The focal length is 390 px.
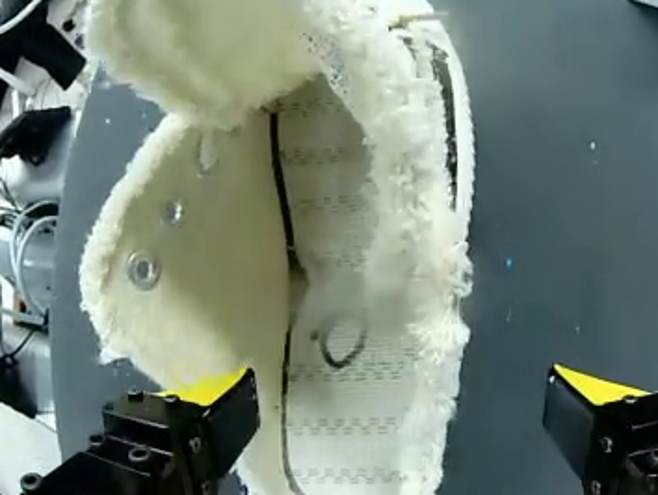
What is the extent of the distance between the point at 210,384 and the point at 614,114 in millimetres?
222

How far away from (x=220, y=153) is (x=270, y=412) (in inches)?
4.02

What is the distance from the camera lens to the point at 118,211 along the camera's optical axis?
90 millimetres

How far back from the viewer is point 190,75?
87 mm

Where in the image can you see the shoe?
[313,263]

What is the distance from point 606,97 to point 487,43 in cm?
7.3

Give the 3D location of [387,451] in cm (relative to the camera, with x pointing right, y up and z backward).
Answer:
(2.2, -8.8, -15.2)

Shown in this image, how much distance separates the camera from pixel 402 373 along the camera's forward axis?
0.511 ft

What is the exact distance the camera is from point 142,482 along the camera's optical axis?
59 mm

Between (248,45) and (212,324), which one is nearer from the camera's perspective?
(248,45)

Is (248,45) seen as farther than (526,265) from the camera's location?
No

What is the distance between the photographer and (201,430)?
8.1 cm

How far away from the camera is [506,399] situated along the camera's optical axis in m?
0.15

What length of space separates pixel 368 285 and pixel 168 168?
9.6cm

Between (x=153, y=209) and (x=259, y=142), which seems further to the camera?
(x=259, y=142)

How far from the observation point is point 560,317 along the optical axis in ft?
0.51

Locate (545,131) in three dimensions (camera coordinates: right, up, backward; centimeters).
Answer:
(10.5, 5.8, -16.7)

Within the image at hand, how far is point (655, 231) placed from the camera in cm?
14.8
